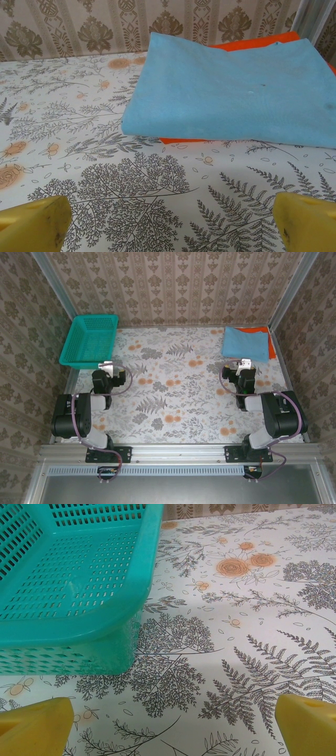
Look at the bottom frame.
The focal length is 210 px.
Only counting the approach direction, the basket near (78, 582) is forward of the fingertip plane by 204 millimeters.
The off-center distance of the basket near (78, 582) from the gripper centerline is 125 millimeters to the left.
